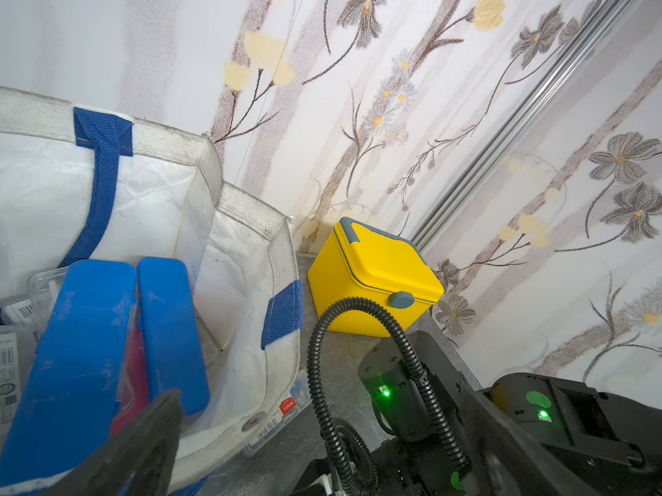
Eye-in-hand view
Which would be closer to the fingertips, the white canvas bag at (3,193) or the yellow lidded box at (373,283)?
white canvas bag
